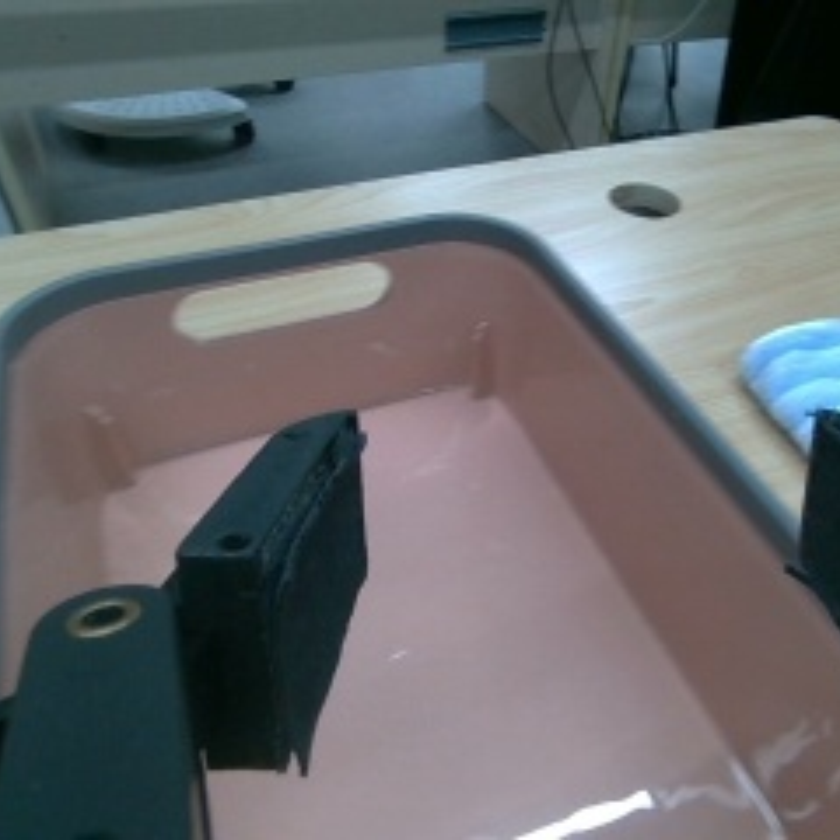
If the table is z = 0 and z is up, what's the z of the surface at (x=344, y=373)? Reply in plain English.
It's 2.6 cm up.
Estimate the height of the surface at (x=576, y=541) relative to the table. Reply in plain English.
Its height is 0.0 cm.
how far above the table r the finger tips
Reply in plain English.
The tips are 16.0 cm up.
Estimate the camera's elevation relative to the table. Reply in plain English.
It's 24.3 cm up.
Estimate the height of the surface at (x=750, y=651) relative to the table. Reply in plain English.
Its height is 4.5 cm.
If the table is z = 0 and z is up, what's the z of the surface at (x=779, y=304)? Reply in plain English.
Its height is 0.0 cm.
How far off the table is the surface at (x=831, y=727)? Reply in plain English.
It's 5.4 cm up.
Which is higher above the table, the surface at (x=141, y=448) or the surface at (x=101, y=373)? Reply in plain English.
It's the surface at (x=101, y=373).
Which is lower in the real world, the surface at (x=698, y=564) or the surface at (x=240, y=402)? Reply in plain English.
The surface at (x=240, y=402) is lower.
